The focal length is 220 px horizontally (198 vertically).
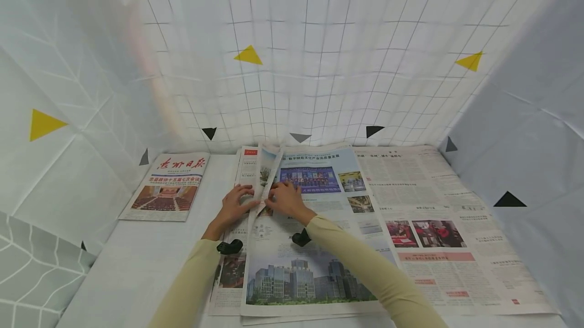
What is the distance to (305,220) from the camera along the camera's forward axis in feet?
1.588

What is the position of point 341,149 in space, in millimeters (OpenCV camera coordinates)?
(203, -63, 792)

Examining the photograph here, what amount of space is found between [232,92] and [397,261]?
64.5 cm

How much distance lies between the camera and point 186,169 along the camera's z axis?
0.707 metres

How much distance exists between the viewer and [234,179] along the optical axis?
0.689 meters

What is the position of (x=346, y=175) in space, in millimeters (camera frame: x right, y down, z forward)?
(193, 35, 689)

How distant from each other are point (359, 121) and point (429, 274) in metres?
0.513

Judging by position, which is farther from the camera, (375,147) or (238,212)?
(375,147)

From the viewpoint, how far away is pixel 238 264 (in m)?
0.506

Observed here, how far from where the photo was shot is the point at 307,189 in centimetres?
66.4

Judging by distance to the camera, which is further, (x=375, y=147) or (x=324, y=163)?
(x=375, y=147)

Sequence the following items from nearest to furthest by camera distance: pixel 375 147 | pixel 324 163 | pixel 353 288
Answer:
pixel 353 288 < pixel 324 163 < pixel 375 147

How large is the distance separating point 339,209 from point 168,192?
1.655 feet

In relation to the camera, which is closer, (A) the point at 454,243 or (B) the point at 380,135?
(A) the point at 454,243

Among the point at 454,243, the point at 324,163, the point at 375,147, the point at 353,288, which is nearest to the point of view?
the point at 353,288

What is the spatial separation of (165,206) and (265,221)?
11.39 inches

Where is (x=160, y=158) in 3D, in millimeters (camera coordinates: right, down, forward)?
(-434, -24, 748)

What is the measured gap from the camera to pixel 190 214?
1.956 feet

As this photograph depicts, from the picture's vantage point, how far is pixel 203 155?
29.97 inches

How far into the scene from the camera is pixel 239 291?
18.20 inches

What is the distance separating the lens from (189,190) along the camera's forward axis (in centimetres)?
64.2

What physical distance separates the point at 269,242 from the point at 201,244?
169 mm

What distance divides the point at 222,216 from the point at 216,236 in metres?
0.052
